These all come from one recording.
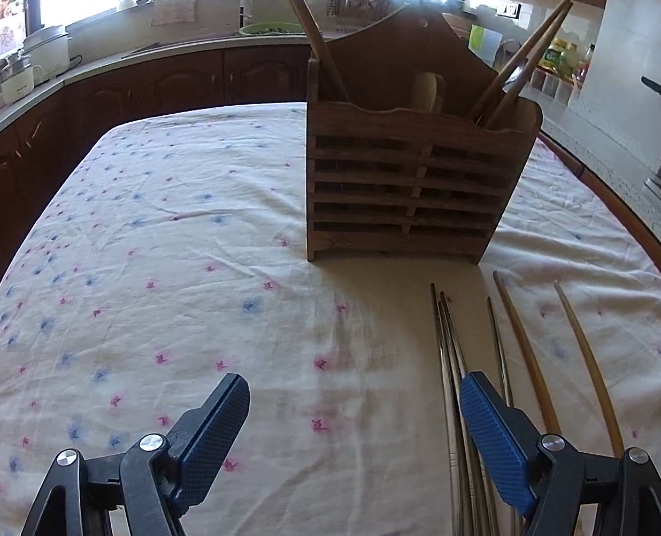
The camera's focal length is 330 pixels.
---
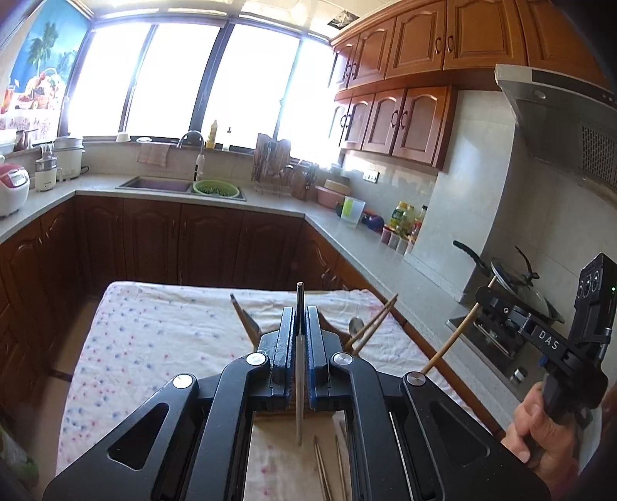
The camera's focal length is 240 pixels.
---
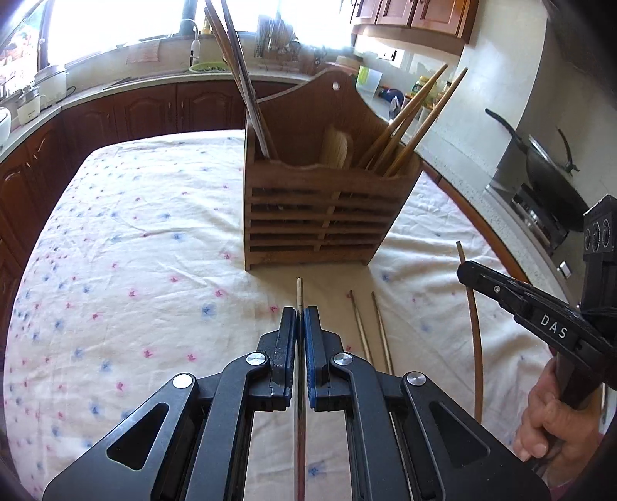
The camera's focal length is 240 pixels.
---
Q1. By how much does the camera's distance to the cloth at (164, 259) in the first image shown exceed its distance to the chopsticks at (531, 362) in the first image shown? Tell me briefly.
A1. It's 0.046 m deeper.

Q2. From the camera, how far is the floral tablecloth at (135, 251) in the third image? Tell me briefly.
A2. 0.214 m.

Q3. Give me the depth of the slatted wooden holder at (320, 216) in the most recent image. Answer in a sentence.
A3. The camera is 0.196 m from the slatted wooden holder at (320, 216) in the most recent image.

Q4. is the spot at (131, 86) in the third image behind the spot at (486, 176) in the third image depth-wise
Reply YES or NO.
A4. YES

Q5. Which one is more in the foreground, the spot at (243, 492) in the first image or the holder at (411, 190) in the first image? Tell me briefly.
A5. Closer: the spot at (243, 492) in the first image

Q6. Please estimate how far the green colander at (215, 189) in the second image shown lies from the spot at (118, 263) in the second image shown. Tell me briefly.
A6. 0.768 m or so.

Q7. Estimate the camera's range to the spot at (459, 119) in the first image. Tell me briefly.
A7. 0.167 m or so.

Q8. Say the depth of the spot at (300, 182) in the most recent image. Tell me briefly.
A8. 0.166 m.

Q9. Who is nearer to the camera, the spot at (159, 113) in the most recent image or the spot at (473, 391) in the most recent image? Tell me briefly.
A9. Closer: the spot at (473, 391) in the most recent image

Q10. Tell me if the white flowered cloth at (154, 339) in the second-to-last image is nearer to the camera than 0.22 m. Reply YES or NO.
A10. NO

